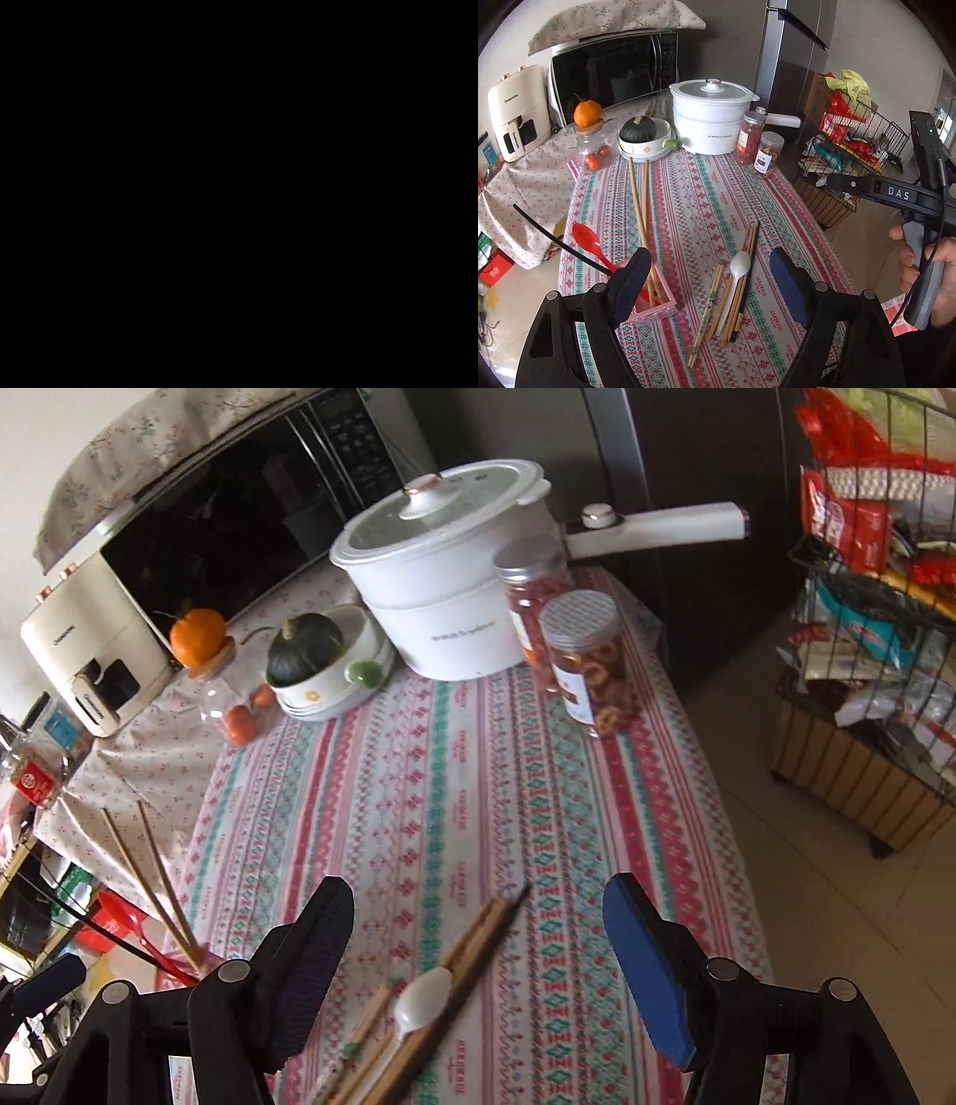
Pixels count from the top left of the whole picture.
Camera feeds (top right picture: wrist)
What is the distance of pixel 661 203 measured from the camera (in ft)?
1.351

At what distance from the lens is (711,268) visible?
32.1 centimetres

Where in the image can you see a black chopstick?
[553, 238]

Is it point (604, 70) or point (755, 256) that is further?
point (604, 70)

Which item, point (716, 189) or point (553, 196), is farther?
point (553, 196)

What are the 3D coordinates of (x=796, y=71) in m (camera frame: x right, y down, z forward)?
(0.402, -0.615, 0.635)

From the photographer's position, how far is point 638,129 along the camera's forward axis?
43.8 cm

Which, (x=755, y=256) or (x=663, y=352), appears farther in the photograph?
(x=755, y=256)

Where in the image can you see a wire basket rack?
(857, 140)

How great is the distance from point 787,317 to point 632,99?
2.565ft

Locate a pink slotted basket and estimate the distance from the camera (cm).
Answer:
(660, 307), 18.3 cm

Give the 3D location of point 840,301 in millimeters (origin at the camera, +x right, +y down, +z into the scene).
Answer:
(60, 47, 60)

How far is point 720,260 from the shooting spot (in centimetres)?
33.2

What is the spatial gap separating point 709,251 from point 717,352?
0.192 meters

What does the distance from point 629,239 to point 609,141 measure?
337mm

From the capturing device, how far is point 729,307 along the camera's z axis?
27.0 cm

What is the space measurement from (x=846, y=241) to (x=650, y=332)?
3.249ft

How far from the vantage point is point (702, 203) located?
1.384ft

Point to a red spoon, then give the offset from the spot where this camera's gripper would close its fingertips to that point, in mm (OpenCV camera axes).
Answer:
(588,241), offset (-147, 14, 50)

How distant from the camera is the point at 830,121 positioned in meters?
0.481

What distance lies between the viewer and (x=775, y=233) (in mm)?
382

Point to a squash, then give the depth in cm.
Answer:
(642, 137), 44.6 cm

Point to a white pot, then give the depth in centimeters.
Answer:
(710,116), 42.6 centimeters
